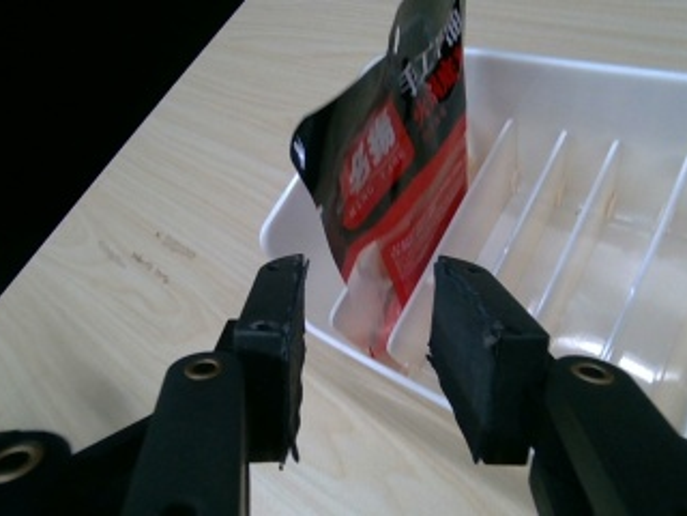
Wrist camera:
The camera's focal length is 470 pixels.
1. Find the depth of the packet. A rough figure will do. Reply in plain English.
It's about 172 mm away.
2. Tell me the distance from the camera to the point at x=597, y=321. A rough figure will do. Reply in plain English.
The camera is 232 mm from the point at x=597, y=321.
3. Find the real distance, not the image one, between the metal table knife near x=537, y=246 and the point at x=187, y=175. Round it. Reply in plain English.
This image doesn't seem to have a metal table knife in it.
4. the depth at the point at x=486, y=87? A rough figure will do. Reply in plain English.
It's about 223 mm away.
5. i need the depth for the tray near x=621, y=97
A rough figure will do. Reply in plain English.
About 190 mm from the camera.
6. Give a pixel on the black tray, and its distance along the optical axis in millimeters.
No black tray in view, so I can't say.
